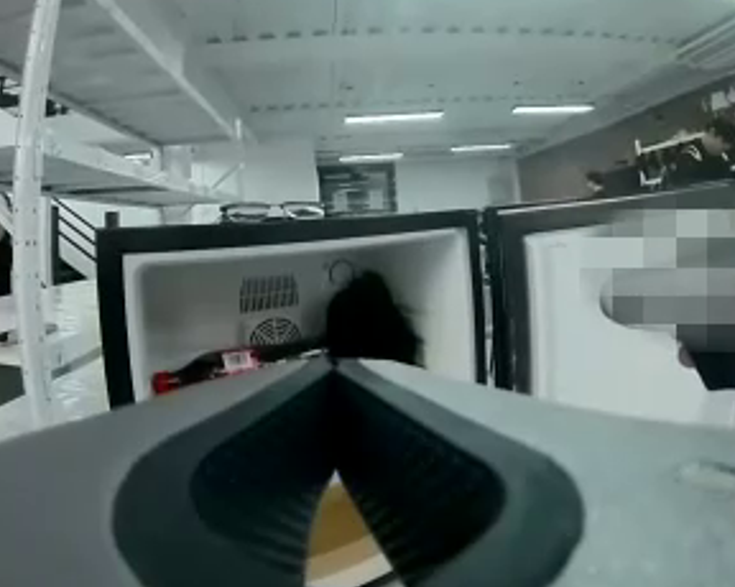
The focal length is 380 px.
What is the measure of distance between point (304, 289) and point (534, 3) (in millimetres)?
3295

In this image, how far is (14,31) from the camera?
67.5 centimetres

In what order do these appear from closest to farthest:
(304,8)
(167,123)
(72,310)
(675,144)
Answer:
(72,310)
(167,123)
(304,8)
(675,144)

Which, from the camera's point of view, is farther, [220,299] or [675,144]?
[675,144]

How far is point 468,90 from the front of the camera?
4.233 meters

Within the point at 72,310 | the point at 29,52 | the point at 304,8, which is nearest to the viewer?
the point at 29,52

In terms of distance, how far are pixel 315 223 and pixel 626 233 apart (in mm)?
394

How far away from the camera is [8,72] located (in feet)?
3.002

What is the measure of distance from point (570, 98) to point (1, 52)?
5637mm

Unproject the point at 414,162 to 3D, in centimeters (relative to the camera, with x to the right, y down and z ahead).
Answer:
(65.7, -171.1, 490.3)

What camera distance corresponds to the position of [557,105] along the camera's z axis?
170.04 inches

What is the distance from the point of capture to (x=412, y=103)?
4.326 meters

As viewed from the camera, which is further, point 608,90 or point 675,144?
point 608,90

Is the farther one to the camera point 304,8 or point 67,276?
point 67,276

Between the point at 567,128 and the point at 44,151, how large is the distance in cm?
572.6

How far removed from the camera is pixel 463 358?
50.7cm

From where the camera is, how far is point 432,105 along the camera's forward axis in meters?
4.459

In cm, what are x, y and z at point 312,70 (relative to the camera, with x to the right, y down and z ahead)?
(-53.2, -222.4, 338.0)

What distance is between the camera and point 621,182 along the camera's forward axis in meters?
4.294

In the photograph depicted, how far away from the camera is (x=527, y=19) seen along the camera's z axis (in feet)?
8.835

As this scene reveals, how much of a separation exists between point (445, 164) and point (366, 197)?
3.860 feet

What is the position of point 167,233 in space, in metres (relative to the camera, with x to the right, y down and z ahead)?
(-0.165, -0.043, 0.292)

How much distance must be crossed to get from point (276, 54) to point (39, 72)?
2934 millimetres
